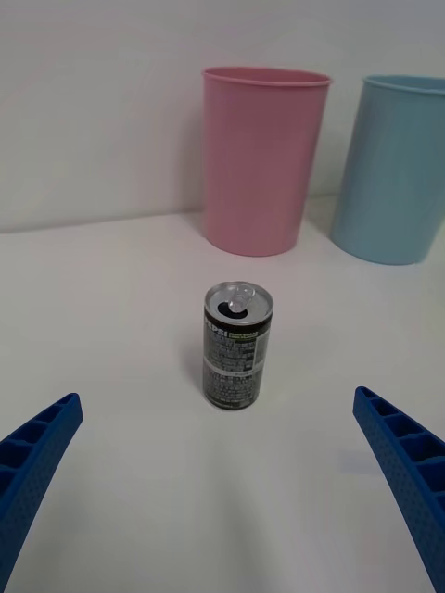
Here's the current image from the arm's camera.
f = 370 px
Point to a can, then give the depth in cm. Answer: (238, 348), 27.0 cm
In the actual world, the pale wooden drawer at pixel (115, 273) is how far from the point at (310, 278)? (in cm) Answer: No pale wooden drawer in view, so I can't say.
